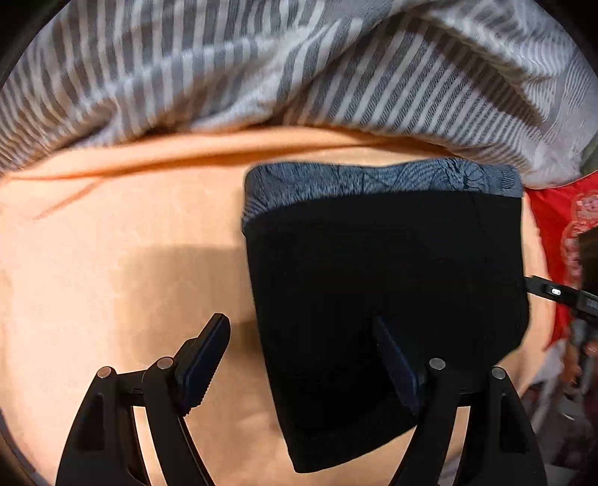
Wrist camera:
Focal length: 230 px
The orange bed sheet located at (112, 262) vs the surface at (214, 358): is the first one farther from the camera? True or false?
true
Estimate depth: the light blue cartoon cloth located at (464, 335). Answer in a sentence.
I can't spot any light blue cartoon cloth.
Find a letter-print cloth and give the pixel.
No letter-print cloth in view, so I can't say.
